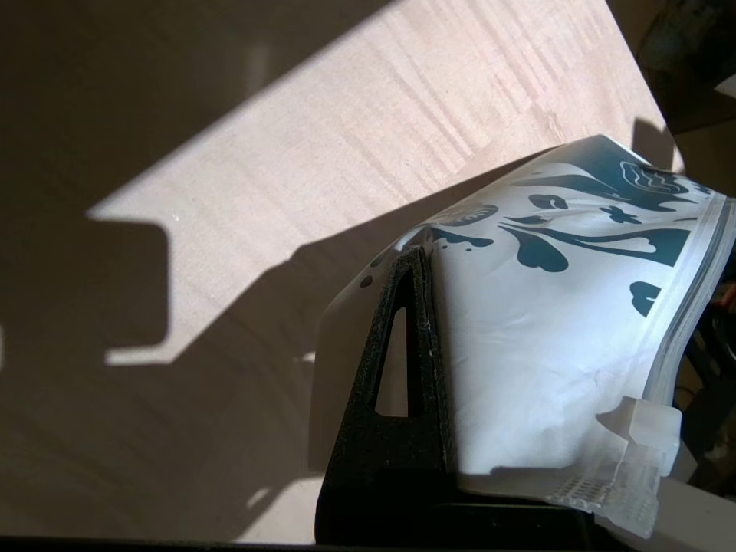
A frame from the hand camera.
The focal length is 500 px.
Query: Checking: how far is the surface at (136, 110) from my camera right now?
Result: 7.4 inches from the camera.
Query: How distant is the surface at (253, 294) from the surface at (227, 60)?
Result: They're about 3.7 inches apart.
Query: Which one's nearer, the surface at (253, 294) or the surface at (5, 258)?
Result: the surface at (5, 258)
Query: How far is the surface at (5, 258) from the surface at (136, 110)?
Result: About 2.7 inches.
